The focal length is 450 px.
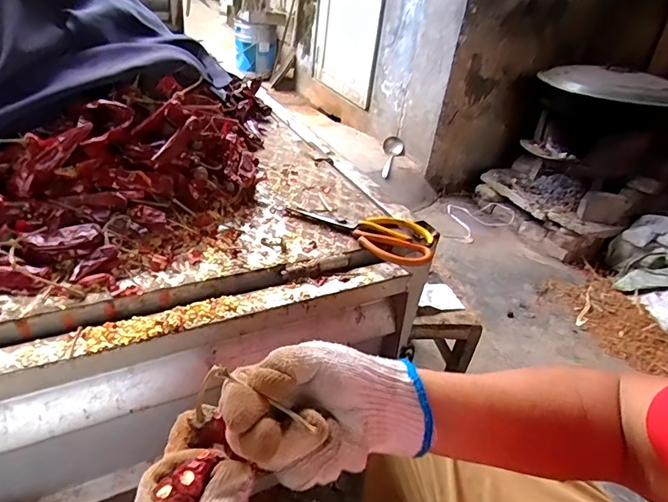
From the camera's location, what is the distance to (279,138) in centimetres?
85.6

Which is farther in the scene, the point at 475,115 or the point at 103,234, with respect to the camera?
the point at 475,115

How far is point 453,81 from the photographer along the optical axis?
195.4 cm

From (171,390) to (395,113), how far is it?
2.023 metres

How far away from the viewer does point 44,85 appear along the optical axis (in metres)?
0.543

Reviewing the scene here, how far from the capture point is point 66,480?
48.4cm

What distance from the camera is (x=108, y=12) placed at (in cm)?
62.1

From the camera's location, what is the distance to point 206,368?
503 mm

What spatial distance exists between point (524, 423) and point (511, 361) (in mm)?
1165

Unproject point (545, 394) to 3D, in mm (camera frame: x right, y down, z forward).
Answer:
(163, 111, 353)

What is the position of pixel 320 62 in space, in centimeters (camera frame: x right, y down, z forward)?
(-7.9, -112.1, 267.4)

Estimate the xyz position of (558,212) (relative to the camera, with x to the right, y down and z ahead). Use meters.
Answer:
(0.920, -0.160, 1.876)

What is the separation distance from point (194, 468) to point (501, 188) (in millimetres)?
2029

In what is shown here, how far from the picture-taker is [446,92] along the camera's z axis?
76.79 inches

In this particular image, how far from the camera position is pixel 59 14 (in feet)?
1.861

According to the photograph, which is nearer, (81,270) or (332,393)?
(332,393)

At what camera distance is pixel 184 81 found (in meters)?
0.674

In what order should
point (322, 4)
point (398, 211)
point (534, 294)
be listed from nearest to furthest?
point (398, 211) → point (534, 294) → point (322, 4)

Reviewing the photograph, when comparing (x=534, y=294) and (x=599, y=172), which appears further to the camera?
(x=599, y=172)

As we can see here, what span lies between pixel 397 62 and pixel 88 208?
1879 millimetres

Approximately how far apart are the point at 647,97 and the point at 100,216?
179.6cm

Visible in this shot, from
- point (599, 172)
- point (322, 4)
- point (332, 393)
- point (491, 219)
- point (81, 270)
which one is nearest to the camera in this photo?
point (332, 393)

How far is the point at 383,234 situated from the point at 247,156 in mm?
233
